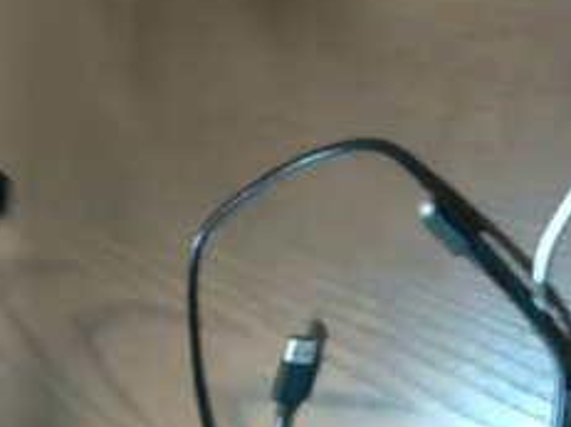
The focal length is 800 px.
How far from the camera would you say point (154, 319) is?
438 mm

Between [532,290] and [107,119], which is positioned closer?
[532,290]

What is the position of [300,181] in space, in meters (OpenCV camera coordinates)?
(0.007, -0.015, 0.378)

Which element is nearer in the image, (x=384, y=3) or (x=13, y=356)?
(x=384, y=3)

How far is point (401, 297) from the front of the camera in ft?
1.14

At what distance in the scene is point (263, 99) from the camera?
0.39m

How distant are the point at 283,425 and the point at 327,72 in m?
0.17

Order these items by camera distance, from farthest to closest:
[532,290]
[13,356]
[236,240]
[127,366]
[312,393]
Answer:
1. [13,356]
2. [127,366]
3. [236,240]
4. [312,393]
5. [532,290]

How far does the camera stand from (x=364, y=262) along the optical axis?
1.174 feet

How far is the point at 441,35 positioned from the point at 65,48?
24.8 cm

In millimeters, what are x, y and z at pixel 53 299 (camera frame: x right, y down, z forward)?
(-140, 52, 491)

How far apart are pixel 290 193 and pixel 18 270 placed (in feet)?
0.72

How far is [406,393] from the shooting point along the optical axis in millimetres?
346

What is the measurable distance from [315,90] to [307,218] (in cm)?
6.0

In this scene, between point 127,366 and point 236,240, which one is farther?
point 127,366

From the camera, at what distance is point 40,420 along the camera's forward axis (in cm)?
49.8

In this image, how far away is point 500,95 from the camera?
12.55 inches

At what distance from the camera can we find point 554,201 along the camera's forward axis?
1.004 feet

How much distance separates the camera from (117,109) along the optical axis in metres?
0.46

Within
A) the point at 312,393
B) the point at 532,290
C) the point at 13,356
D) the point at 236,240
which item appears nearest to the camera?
the point at 532,290

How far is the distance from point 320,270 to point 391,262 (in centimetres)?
3.8

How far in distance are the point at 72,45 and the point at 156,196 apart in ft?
0.38

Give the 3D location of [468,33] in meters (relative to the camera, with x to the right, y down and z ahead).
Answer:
(0.076, -0.075, 0.327)
